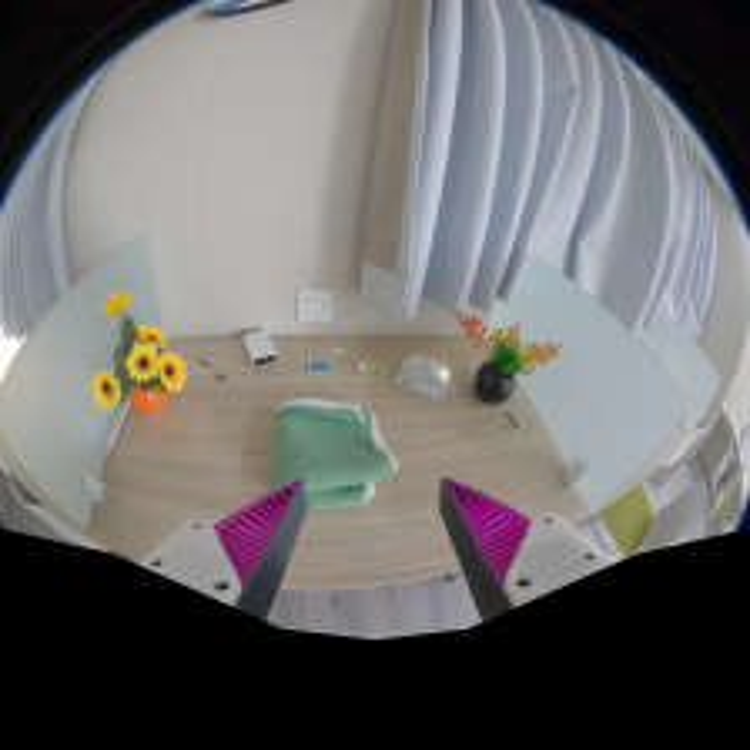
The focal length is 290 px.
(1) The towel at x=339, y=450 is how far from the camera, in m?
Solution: 0.453 m
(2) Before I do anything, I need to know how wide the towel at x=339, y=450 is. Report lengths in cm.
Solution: 18.3 cm
